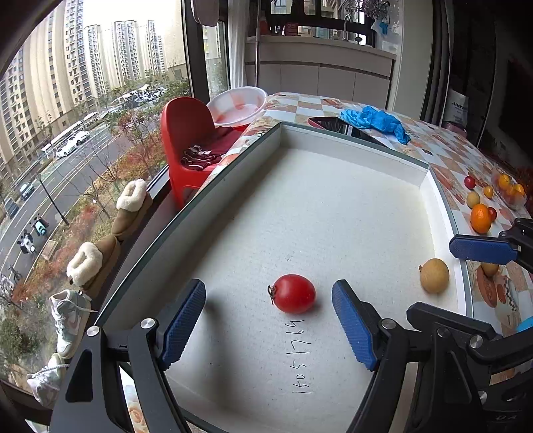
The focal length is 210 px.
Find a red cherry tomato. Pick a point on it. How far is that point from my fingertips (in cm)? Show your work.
Where the fingertips would meet: pixel (268, 281), depth ≈ 13.1 cm
Red cherry tomato: pixel (293, 293), depth ≈ 10.5 cm
Forward = object depth - fingertip depth = 10.5 - 13.1 = -2.6 cm
Right of the fingertips ≈ 1.4 cm
Down from the fingertips ≈ 0.0 cm
Straight-line distance = √(forward² + right² + down²) = √((-2.6)² + 1.4² + 0.0²) = 3.0 cm
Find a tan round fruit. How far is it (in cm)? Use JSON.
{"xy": [434, 276], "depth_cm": 11.1}
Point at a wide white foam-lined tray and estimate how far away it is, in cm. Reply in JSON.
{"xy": [353, 141], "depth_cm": 22.9}
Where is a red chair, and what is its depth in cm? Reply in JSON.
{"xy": [186, 133], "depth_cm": 76.1}
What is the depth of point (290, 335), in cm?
10.8
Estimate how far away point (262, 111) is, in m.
0.410
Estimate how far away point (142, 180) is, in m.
0.701
